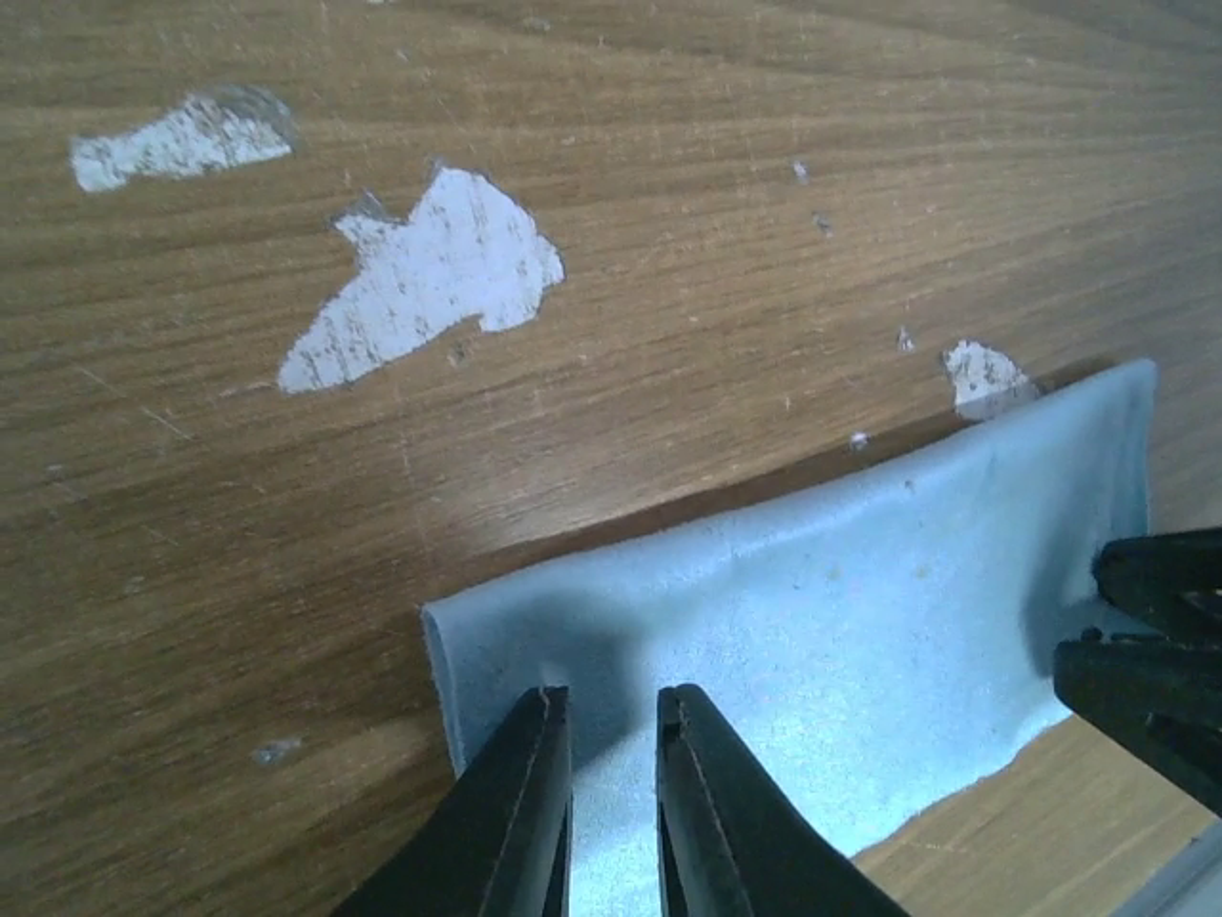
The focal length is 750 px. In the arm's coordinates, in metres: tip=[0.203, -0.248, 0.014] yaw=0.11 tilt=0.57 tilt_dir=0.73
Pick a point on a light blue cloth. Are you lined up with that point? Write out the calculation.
Light blue cloth: pixel (871, 619)
Spot straight below the gripper: (599, 722)
Gap right in the image ~ 0.048 m
Gap up in the image ~ 0.006 m
Image right, in the arm's axes = (cos(yaw), sin(yaw)) = (cos(0.11), sin(0.11)) = (0.994, 0.110)
Image up, in the arm's axes = (-sin(yaw), cos(yaw)) = (-0.110, 0.994)
Move = gap right * image right + gap up * image up = 0.048 * (0.994, 0.110) + 0.006 * (-0.110, 0.994) = (0.047, 0.011) m
Goal = tip + move = (0.203, -0.248) + (0.047, 0.011) = (0.250, -0.237) m
Distance to move = sqrt(0.047**2 + 0.011**2) = 0.048 m
Lined up (within 0.02 m)? 0.048 >= 0.02, so no
